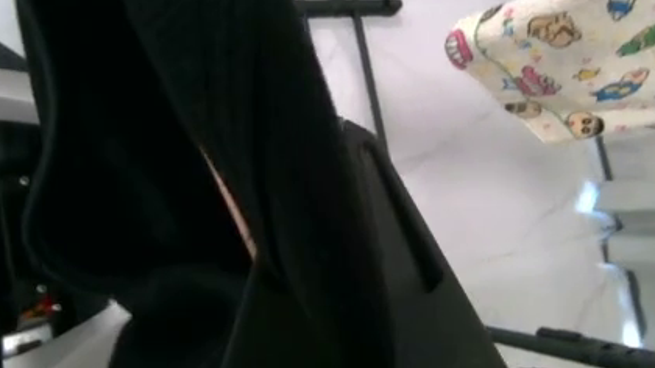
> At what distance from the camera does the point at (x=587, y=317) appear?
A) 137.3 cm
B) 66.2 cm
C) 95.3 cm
A)
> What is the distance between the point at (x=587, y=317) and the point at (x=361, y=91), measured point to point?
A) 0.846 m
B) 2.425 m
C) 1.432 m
A)
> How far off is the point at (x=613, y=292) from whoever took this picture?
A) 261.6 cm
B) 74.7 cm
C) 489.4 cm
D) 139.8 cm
D)
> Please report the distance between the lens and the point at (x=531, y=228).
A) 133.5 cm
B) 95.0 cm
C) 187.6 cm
A)
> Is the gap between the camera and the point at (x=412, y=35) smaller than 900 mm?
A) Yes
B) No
B)
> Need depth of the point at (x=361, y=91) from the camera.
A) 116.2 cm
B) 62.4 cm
A)
